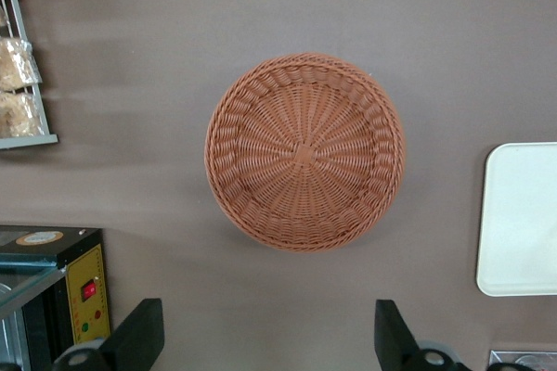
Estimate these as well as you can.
Along the direction of approach, how far does the basket @ column 305, row 151 lie ahead of the tips? (in inches) Reply in plain English.
Close to 16.4 inches.

In the wrist camera image, what side-to-side and up-down translation aligns the tool tip with the basket @ column 305, row 151? (in inches) Reply in plain English.
1.0 inches right and 1.7 inches up should do it.

